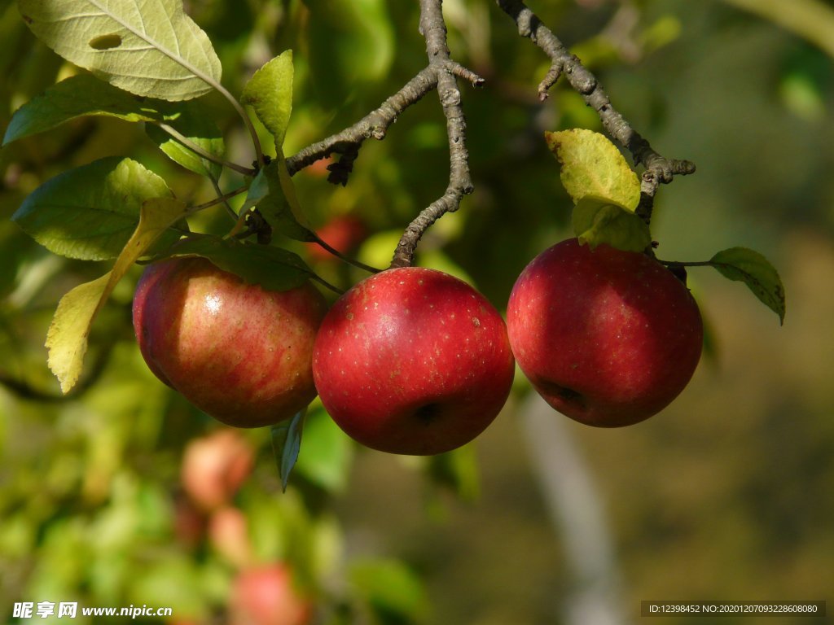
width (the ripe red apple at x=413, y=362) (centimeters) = 7
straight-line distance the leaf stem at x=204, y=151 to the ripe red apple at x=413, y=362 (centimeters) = 12
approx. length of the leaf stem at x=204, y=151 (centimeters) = 4
